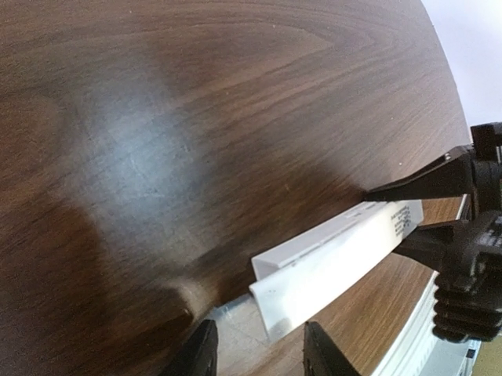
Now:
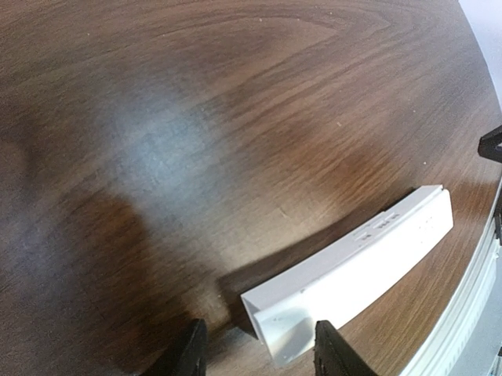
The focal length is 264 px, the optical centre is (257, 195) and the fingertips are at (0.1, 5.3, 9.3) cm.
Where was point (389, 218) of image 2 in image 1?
[371, 205]
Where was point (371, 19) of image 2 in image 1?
[361, 37]
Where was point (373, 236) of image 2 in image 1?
[364, 214]
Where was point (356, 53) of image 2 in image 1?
[347, 64]
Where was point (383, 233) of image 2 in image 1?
[373, 213]
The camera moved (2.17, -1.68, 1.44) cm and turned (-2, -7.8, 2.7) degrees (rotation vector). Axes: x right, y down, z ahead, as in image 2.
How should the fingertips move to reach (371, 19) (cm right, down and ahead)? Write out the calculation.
Same point in image 1: (361, 37)
Lens distortion: too large to triangulate
Estimated depth ≈ 16.2 cm
Right of the camera ≈ 8.9 cm
Down from the camera ≈ -13.8 cm
Offset = (right, down, depth) - fingertips = (8.9, -13.8, 16.2) - (0.1, 5.3, 9.3) = (8.8, -19.1, 6.9) cm
Between the fingers? no
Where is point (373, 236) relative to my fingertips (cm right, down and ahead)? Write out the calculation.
Same point in image 1: (364, 214)
Lens distortion: small
Without the rotation = (364, 214) rotated by (2, 7.8, -2.7) degrees = (409, 199)
Parallax in y = 199 - 236 = -37 px
Pixels from centre = 199 - 195 = 4 px
Depth = (focal length × move down - pixels from centre × move ahead) / parallax = (264 × (-1.68) - 4 × 1.44) / (-37) = (-443.52 - 5.76) / (-37) = -449.28 / (-37) = 12.1 cm
Right of the camera ≈ 5.8 cm
Down from the camera ≈ 2.0 cm
Offset = (right, down, depth) - fingertips = (5.8, 2.0, 12.1) - (0.1, 5.3, 9.3) = (5.7, -3.3, 2.8) cm
Between the fingers? no
